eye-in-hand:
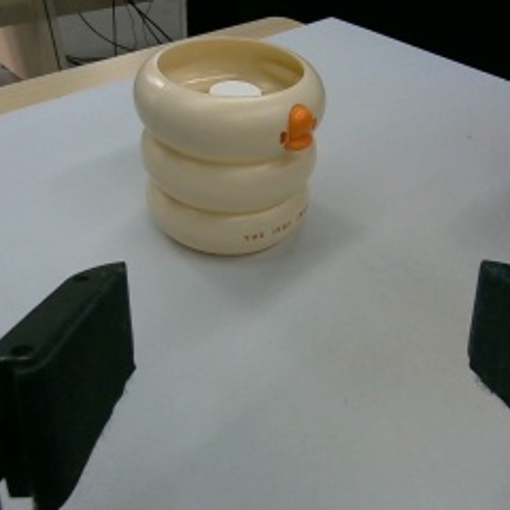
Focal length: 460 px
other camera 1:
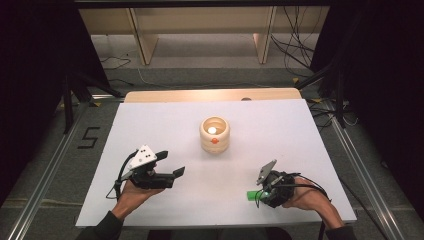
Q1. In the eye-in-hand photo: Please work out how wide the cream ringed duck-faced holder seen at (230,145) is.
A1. 3.7 inches

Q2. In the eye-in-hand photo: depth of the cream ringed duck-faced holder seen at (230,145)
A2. 8.6 inches

